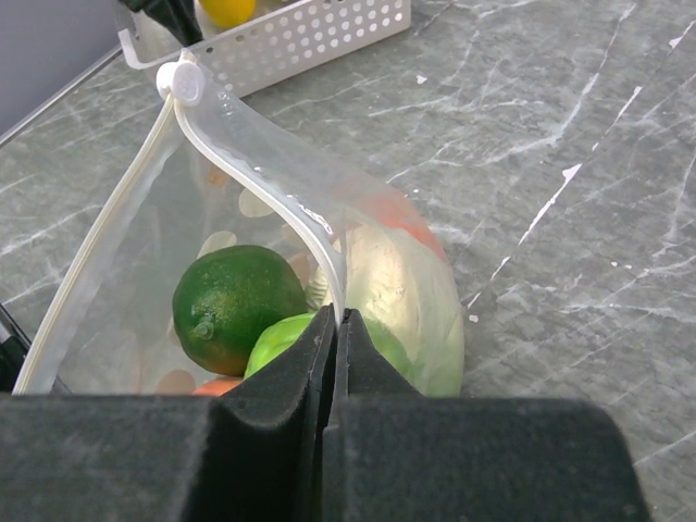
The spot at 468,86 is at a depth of 46.8 cm.
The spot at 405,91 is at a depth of 47.6 cm.
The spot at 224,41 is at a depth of 43.7 cm.
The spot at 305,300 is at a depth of 24.1 cm.
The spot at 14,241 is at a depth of 46.7 cm.
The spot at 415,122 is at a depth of 45.8 cm.
